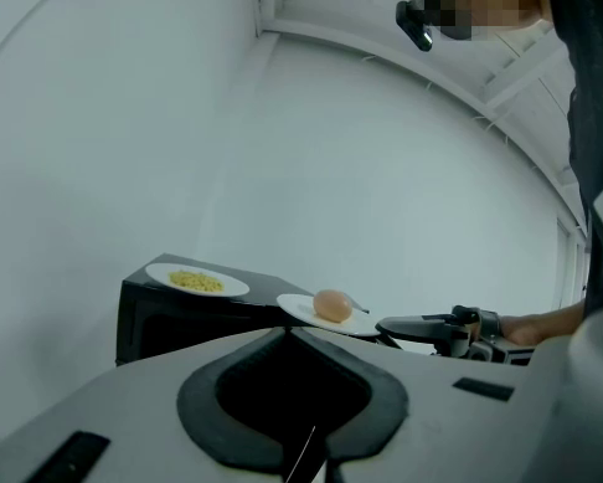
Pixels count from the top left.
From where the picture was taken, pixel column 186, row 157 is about 763 millimetres away.
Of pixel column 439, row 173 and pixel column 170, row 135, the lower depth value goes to pixel column 170, row 135.
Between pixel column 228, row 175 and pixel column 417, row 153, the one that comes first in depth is pixel column 228, row 175.
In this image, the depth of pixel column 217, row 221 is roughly 933 millimetres.
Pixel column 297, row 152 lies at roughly 1005 millimetres from the camera.
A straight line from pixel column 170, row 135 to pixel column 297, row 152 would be 658 millimetres long.
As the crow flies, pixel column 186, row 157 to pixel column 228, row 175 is 247 millimetres.
